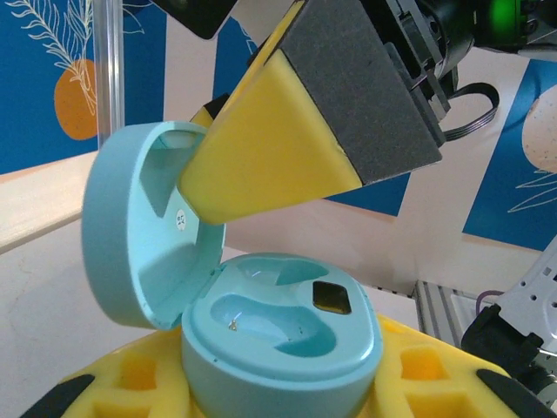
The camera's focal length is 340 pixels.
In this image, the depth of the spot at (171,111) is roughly 73.5 cm.
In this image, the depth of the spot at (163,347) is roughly 7.8 cm.
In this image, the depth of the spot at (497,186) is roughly 61.7 cm.
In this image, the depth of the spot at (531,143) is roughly 58.1 cm.
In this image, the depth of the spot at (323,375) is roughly 6.2 cm.
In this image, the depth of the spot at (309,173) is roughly 7.8 cm.
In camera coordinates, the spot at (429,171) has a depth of 63.8 cm.
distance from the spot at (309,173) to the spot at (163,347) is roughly 5.2 cm
